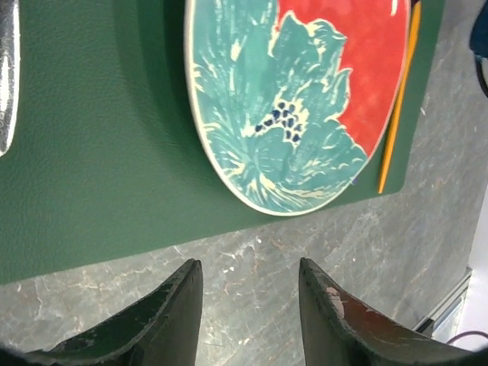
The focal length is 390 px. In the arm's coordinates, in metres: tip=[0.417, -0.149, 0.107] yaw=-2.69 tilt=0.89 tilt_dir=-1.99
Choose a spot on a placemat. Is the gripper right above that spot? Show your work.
Placemat: at (102, 190)
Going straight down, the gripper lands at: (129, 208)
Offset right in the picture ≈ -0.014 m
Offset up in the picture ≈ 0.013 m
Picture right, in the arm's axes = (cos(yaw), sin(yaw)) = (cos(-2.69), sin(-2.69)) = (-0.900, -0.436)
Picture up, in the arm's axes = (-sin(yaw), cos(yaw)) = (0.436, -0.900)
Move = offset right × picture right + offset up × picture up = -0.014 × (-0.900, -0.436) + 0.013 × (0.436, -0.900) = (0.018, -0.006) m
Goal = tip + move = (0.417, -0.149) + (0.018, -0.006) = (0.435, -0.155) m
Distance to move = √(0.018² + (-0.006)²) = 0.019 m
Lined up (within 0.02 m)? 0.019 < 0.02, so yes
